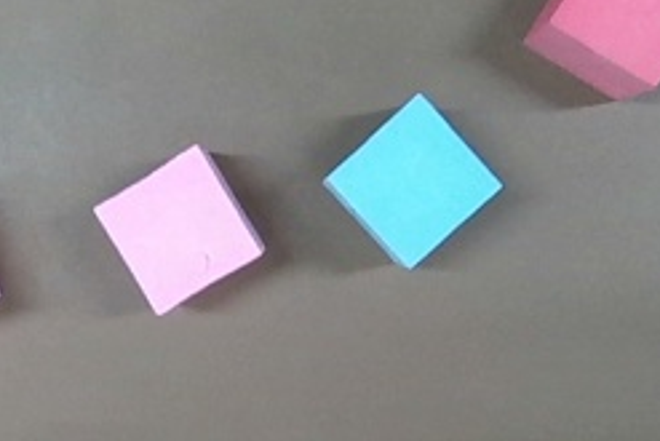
Find the true width of the light blue block at column 412, row 183. Report lengths in centimeters. Roughly is fine. Digits only. 6
